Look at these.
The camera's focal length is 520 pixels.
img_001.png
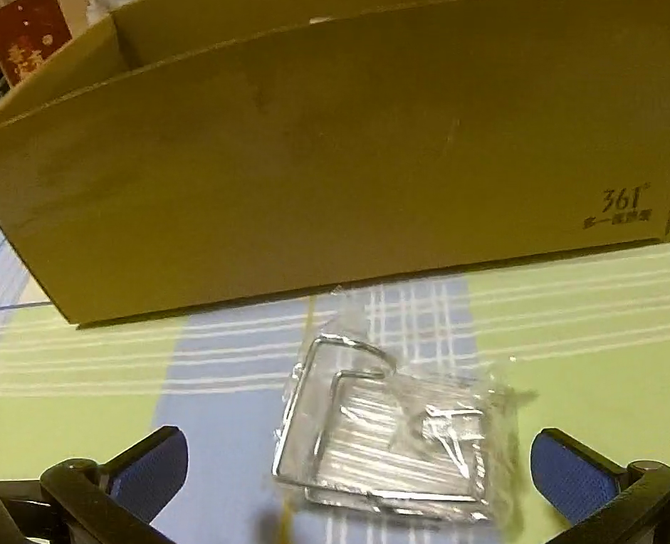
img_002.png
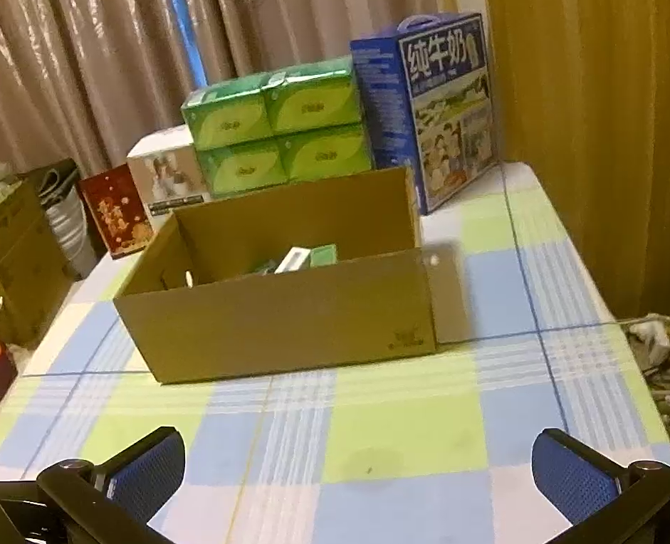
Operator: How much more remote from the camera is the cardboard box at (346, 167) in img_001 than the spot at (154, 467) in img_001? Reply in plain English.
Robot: Approximately 4.1 in.
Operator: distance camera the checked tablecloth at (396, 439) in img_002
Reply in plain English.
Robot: That's 18.4 in.
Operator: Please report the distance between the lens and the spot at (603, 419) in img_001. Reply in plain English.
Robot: Somewhere near 6.9 in.
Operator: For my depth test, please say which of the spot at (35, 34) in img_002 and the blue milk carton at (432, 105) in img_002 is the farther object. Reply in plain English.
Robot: The more distant is the spot at (35, 34) in img_002.
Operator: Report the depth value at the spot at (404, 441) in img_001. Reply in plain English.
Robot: I'd estimate 7.2 in.
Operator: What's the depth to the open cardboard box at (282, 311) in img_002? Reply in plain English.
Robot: Approximately 20.9 in.
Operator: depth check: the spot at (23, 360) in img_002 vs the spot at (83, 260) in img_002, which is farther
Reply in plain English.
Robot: That would be the spot at (83, 260) in img_002.
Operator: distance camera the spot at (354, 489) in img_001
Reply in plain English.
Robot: It's roughly 6.8 in from the lens.
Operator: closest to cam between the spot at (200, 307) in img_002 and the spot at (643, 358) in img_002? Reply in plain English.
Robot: Looks like the spot at (200, 307) in img_002.
